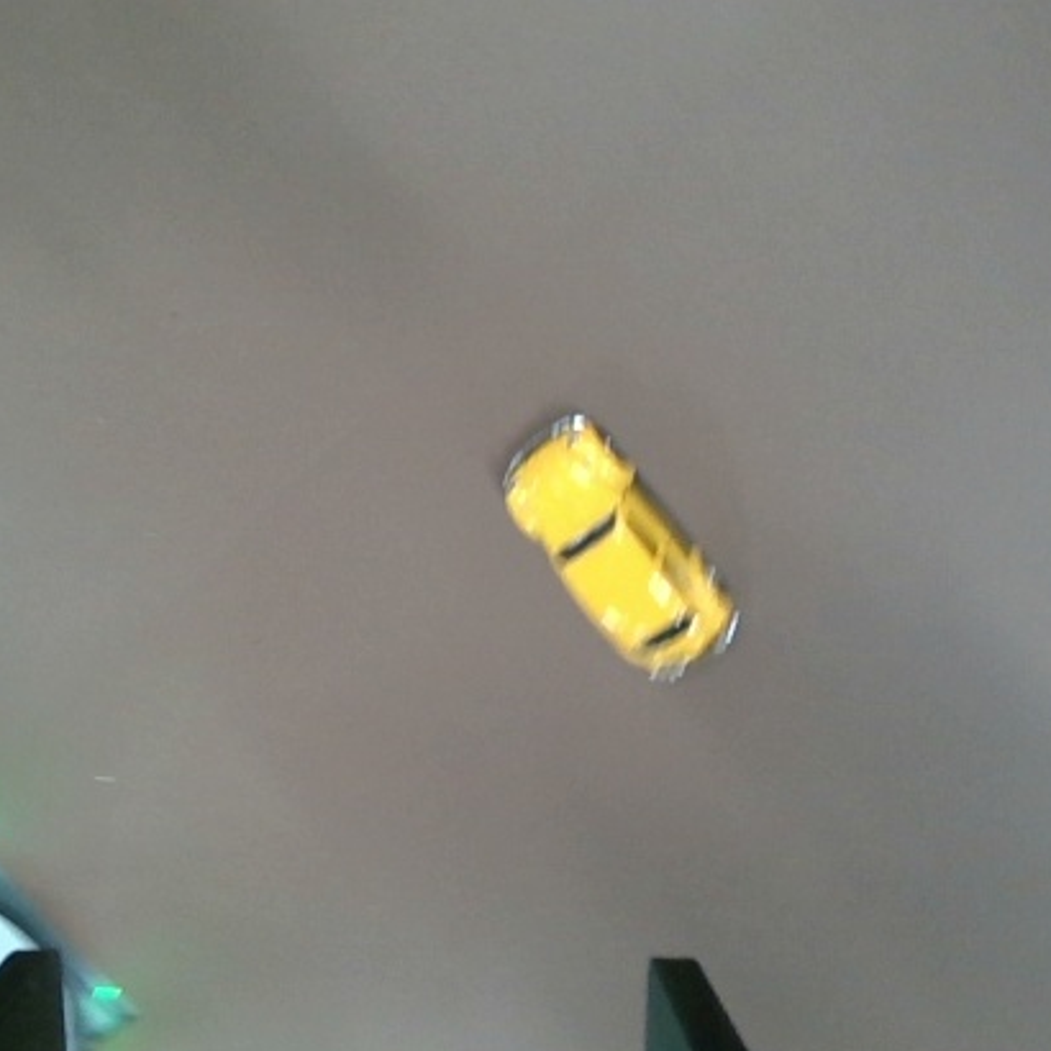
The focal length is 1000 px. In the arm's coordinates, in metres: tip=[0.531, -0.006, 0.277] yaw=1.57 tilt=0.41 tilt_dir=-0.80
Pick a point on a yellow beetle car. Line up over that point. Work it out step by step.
Yellow beetle car: at (624, 560)
Where the gripper would land: (586, 533)
Gap right in the picture ~ 0.015 m
Gap up in the picture ~ -0.009 m
Picture right, in the arm's axes = (cos(yaw), sin(yaw)) = (cos(1.57), sin(1.57)) = (0.001, 1.000)
Picture up, in the arm's axes = (-sin(yaw), cos(yaw)) = (-1.000, 0.001)
Move = gap right * picture right + gap up * picture up = 0.015 * (0.001, 1.000) + (-0.009) * (-1.000, 0.001) = (0.009, 0.015) m
New position = tip + move = (0.531, -0.006) + (0.009, 0.015) = (0.540, 0.009) m
Distance to move = sqrt(0.009**2 + 0.015**2) = 0.017 m
Lined up already (within 0.02 m)? 0.017 < 0.02, so yes
